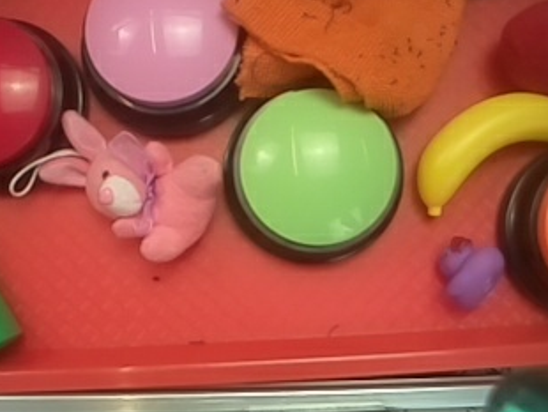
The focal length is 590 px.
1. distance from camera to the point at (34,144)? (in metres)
0.276 m
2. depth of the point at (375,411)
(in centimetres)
26.9 cm
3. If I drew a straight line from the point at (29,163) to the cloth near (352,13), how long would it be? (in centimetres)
17.2 cm
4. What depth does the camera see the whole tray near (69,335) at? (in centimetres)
28.1 cm
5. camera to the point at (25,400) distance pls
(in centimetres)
27.8 cm
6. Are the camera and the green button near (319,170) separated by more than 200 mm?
yes
